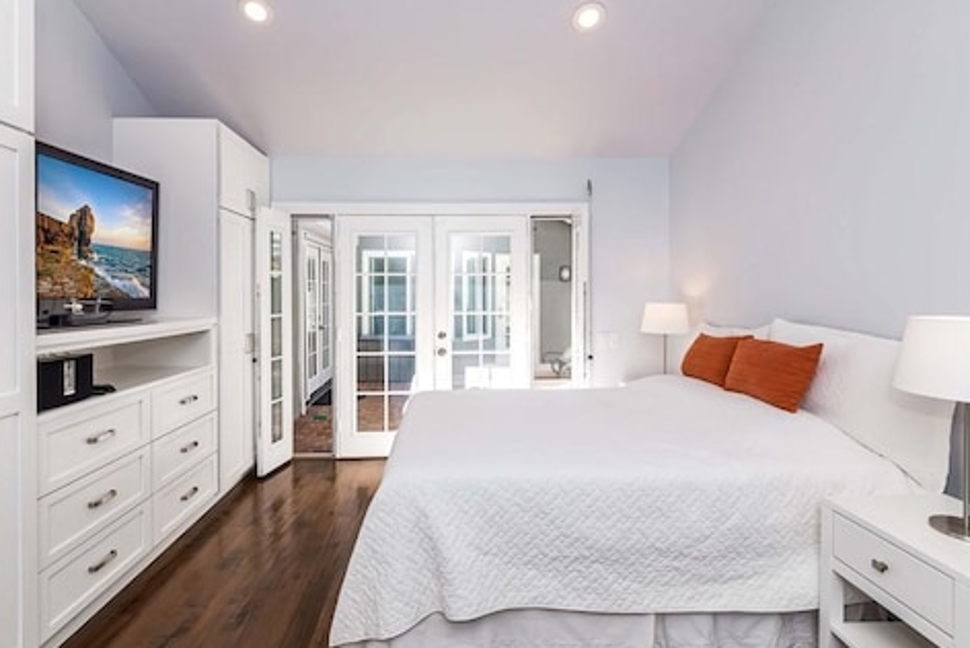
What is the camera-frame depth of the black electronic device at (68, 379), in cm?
186.9
